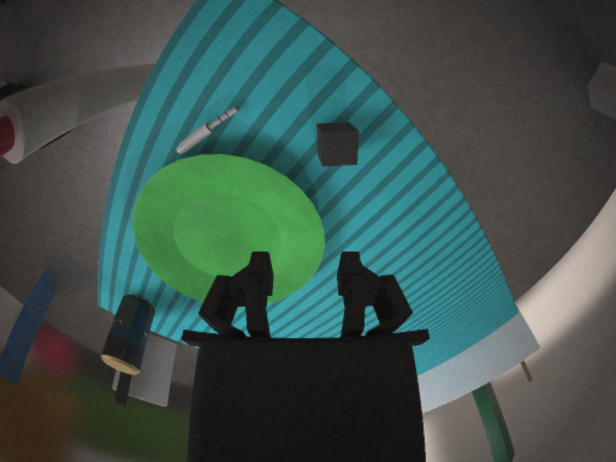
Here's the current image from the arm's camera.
<question>Give the depth of the plug at (205, 130) relative to the camera. Roughly is fine. Reply in plain English.</question>
<answer>Around 178 mm.</answer>
<question>Please report the distance between the lens and the can at (129, 335). Roughly is fine. Reply in plain English.</question>
<answer>It's about 262 mm away.</answer>
<question>How far off is the can at (129, 335) from the plate at (225, 223)? Roughly is fine. Reply in plain English.</question>
<answer>They're about 239 mm apart.</answer>
<question>What's the camera depth reading for the cube at (337, 143)? Roughly is fine. Reply in plain English.</question>
<answer>I'd estimate 180 mm.</answer>
<question>Say which is more distant from the camera: pixel (223, 209) or pixel (232, 31). Reply in plain English.</question>
<answer>Pixel (223, 209) is further.</answer>
<question>How far into the scene is the plate at (225, 223), counting from the camera? Roughly is fine. Reply in plain English.</question>
<answer>247 mm from the camera.</answer>
